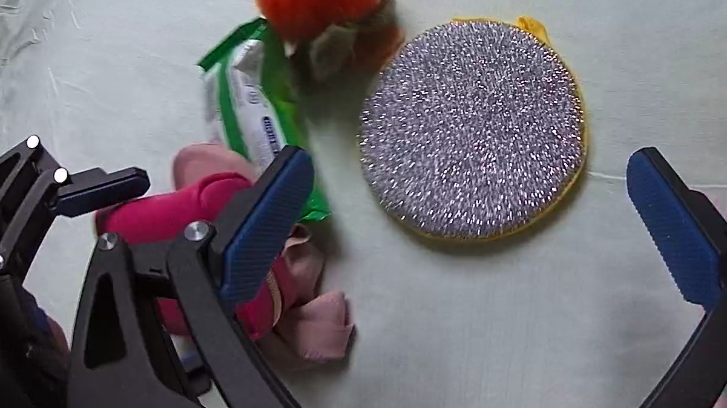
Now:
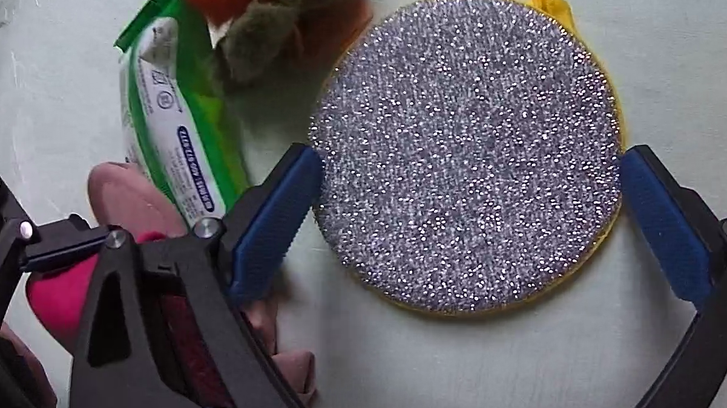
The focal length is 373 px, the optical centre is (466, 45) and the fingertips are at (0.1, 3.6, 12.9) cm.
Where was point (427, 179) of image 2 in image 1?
[446, 141]
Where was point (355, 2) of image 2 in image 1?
[393, 27]
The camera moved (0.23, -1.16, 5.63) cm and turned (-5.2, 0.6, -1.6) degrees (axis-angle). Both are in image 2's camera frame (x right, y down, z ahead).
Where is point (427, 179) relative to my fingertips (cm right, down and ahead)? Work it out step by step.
Match in image 1: (446, 141)
Lens distortion: small
Without the rotation = (446, 141) rotated by (5.2, -0.6, 1.6) degrees = (440, 105)
Disparity in y = 105 − 179 = -74 px
Pixels from centre = 105 − 45 = 60 px
Depth = (focal length × move down − pixels from centre × move ahead) / disparity = (373 × (-1.16) − 60 × 5.63) / (-74) = (-432.68 − 337.8) / (-74) = -770.48 / (-74) = 10.4 cm
Right of the camera ≈ -1.1 cm
Down from the camera ≈ 4.0 cm
From the fingertips = (right, down, depth) − fingertips = (-1.1, 4.0, 10.4) − (0.1, 3.6, 12.9) = (-1.2, 0.4, -2.5) cm
Would closing now pinch that exact spot? maybe
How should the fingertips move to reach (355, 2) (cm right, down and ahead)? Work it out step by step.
Match in image 1: (393, 27)
Lens distortion: too large to triangulate
Depth by eye ≈ 13.6 cm
Right of the camera ≈ -4.2 cm
Down from the camera ≈ -1.6 cm
From the fingertips = (right, down, depth) − fingertips = (-4.2, -1.6, 13.6) − (0.1, 3.6, 12.9) = (-4.3, -5.2, 0.7) cm
Would closing now pinch that exact spot? no
